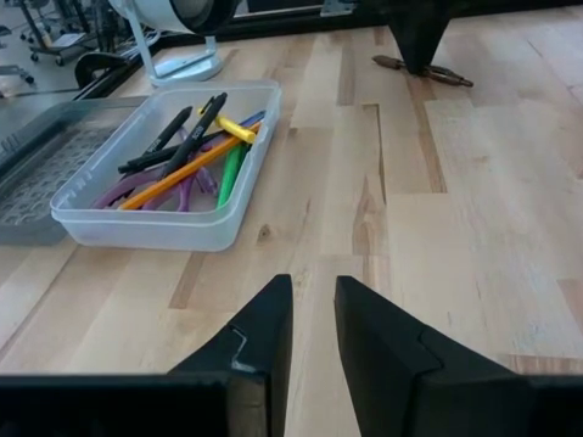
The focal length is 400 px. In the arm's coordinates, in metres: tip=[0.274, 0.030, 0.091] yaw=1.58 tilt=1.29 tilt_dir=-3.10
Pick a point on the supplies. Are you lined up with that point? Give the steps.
Supplies: at (183, 158)
Where the gripper would land if lowered vertically: below the image
Offset right in the image ≈ -0.093 m
Offset up in the image ≈ 0.209 m
Image right, in the arm's axes = (cos(yaw), sin(yaw)) = (cos(1.58), sin(1.58)) = (-0.009, 1.000)
Image up, in the arm's axes = (-sin(yaw), cos(yaw)) = (-1.000, -0.009)
Move = offset right × image right + offset up × image up = -0.093 × (-0.009, 1.000) + 0.209 × (-1.000, -0.009) = (-0.208, -0.095) m
New position = tip + move = (0.274, 0.030) + (-0.208, -0.095) = (0.066, -0.065) m
Length of the move = √((-0.208)² + (-0.095)²) = 0.229 m
Lined up (within 0.02 m)? 0.229 ≥ 0.02, so no
